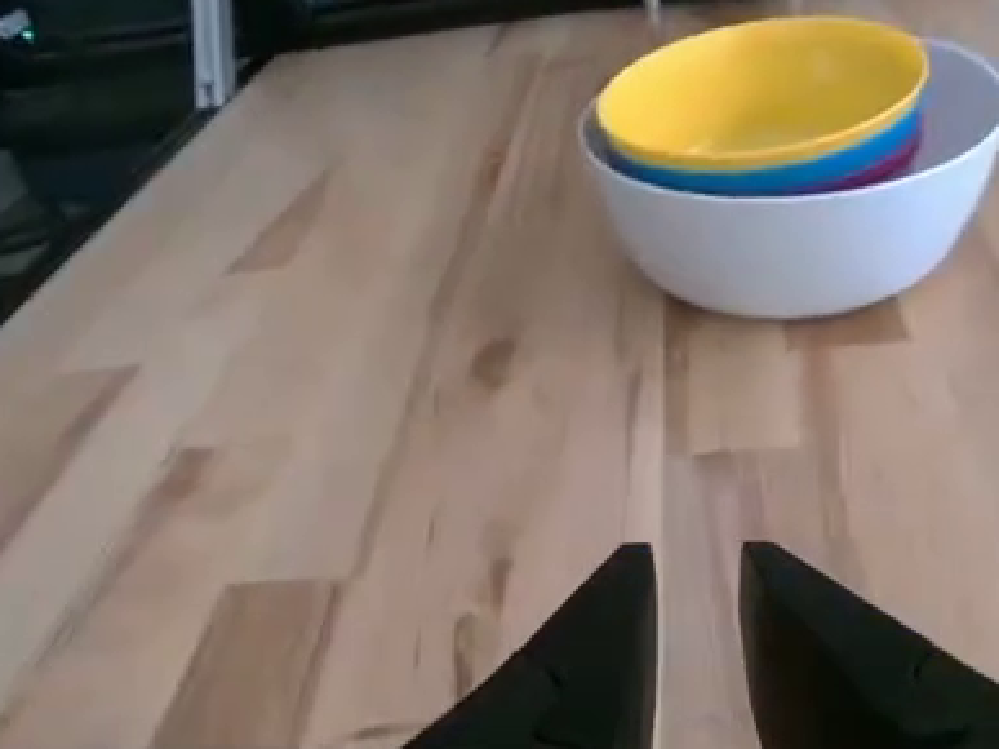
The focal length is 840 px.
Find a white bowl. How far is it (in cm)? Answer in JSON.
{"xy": [757, 256], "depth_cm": 28.5}
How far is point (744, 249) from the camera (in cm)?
28.3
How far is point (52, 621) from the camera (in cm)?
25.6
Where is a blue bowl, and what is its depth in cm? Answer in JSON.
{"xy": [809, 174], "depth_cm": 27.2}
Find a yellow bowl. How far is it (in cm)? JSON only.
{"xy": [770, 91], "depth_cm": 35.6}
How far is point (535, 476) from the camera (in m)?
0.277
